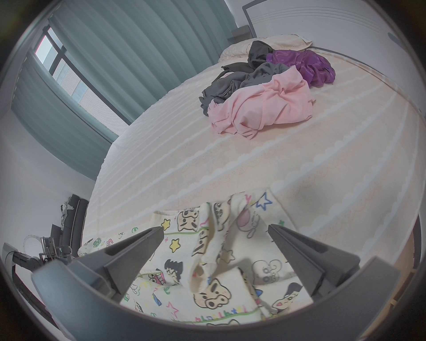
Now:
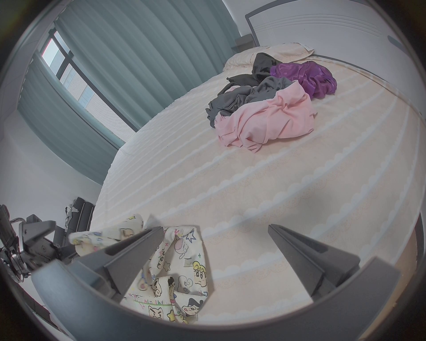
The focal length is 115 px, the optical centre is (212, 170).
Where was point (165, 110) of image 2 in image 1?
[158, 102]
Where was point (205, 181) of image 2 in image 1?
[196, 170]
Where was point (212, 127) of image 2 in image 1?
[205, 115]
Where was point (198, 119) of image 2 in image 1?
[191, 108]
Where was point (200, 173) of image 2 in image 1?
[192, 162]
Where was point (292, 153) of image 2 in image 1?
[289, 139]
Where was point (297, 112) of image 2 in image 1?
[295, 97]
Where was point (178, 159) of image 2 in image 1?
[170, 149]
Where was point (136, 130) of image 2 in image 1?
[129, 124]
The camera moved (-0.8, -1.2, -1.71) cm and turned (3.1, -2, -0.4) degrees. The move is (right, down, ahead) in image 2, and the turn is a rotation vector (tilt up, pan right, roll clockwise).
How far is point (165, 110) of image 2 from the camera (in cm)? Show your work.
Match in image 1: (158, 102)
Lens distortion: too large to triangulate
Depth: about 93.1 cm
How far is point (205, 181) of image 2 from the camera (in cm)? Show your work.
Match in image 1: (196, 170)
Lens distortion: small
Without the rotation = (196, 170) rotated by (-3.1, 2, 0.4) degrees = (200, 176)
Shift in x = 200 - 205 = -5 px, too small to triangulate
Depth: about 26.6 cm
